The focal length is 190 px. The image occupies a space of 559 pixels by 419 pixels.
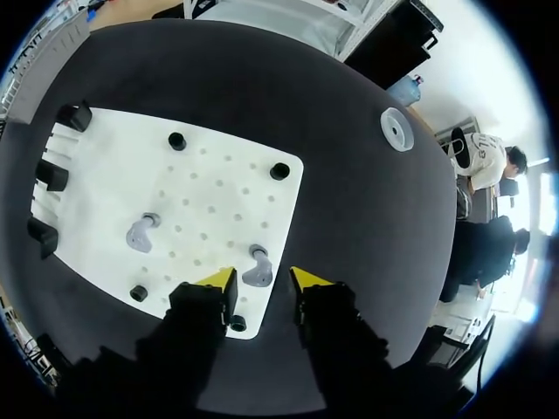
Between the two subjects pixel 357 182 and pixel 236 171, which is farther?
pixel 357 182

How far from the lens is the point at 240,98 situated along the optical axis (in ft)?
0.484

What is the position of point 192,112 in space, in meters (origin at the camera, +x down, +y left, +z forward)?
(-0.079, 0.066, 0.136)

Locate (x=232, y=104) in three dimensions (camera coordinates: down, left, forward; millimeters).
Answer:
(-89, 32, 145)

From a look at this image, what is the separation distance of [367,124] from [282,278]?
190 millimetres

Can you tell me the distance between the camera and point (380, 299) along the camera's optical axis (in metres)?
0.166

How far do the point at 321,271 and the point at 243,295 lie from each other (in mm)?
71

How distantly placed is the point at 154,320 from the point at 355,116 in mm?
289

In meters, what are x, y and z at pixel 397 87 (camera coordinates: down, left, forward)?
(-0.905, -1.004, 0.956)

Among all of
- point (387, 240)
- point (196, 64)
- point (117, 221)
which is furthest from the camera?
point (387, 240)

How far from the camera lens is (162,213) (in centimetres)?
11.9

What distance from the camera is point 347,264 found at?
0.157 m

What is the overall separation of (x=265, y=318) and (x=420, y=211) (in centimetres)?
24.0

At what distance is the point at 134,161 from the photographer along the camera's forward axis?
0.116m

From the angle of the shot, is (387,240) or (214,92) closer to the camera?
(214,92)

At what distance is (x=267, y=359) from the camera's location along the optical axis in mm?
131

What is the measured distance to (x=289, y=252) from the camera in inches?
5.72

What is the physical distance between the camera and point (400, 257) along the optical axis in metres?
0.177

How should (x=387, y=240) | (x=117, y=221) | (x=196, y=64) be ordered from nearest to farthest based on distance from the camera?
(x=117, y=221), (x=196, y=64), (x=387, y=240)

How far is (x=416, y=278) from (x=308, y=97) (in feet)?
0.913

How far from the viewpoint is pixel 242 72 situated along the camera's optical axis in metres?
0.151

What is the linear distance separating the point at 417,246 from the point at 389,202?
0.093 meters

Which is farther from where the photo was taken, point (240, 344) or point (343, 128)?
point (343, 128)
